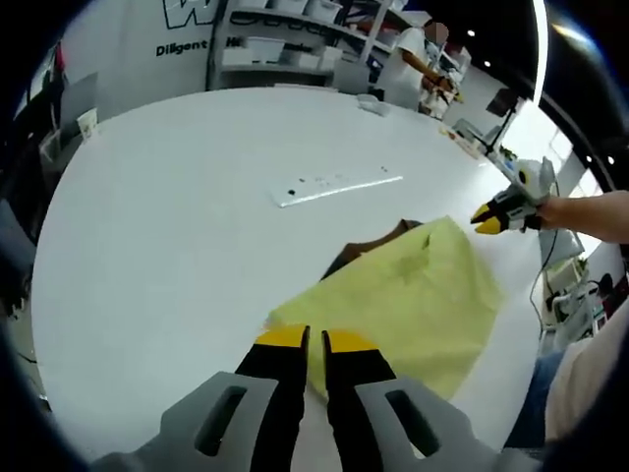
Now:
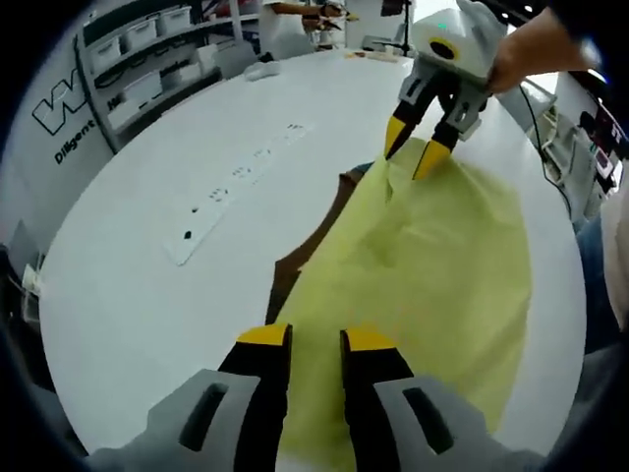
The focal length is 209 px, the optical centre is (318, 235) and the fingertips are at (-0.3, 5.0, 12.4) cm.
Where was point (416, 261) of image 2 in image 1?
[423, 289]
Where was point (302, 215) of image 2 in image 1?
[371, 227]
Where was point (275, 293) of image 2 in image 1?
[340, 259]
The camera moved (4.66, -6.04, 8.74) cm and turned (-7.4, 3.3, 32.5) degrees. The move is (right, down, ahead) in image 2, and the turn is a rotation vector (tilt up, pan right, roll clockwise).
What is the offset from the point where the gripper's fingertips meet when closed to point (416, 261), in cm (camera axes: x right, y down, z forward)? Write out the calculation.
Same point in image 1: (423, 289)
Lens distortion: noticeable, but triangulation still works here
Without the rotation = (423, 289) rotated by (7.4, -3.3, -32.5) degrees = (413, 202)
Shift in y = 202 - 261 = -59 px
Pixels from centre = 202 - 235 = -33 px
Depth = (focal length * move down - pixels from centre * move ahead) / shift = (209 * (-6.04) - (-33) * 8.74) / (-59) = (-1262.36 - (-288.42)) / (-59) = -973.94 / (-59) = 16.5 cm
Right of the camera ≈ 8.4 cm
Down from the camera ≈ 2.2 cm
Offset = (right, down, depth) - fingertips = (8.4, 2.2, 16.5) - (-0.3, 5.0, 12.4) = (8.7, -2.8, 4.1) cm
Between the fingers? no
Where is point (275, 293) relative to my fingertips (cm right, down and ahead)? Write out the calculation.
Same point in image 1: (340, 259)
Lens distortion: small
Without the rotation = (340, 259) rotated by (7.4, -3.3, -32.5) degrees = (330, 221)
Shift in y = 221 - 293 = -72 px
Pixels from centre = 221 - 235 = -14 px
Depth = (focal length * move down - pixels from centre * move ahead) / shift = (209 * (-6.04) - (-14) * 8.74) / (-72) = (-1262.36 - (-122.36)) / (-72) = -1140 / (-72) = 15.8 cm
Right of the camera ≈ -3.4 cm
Down from the camera ≈ 4.6 cm
Offset = (right, down, depth) - fingertips = (-3.4, 4.6, 15.8) - (-0.3, 5.0, 12.4) = (-3.1, -0.4, 3.4) cm
Between the fingers? no
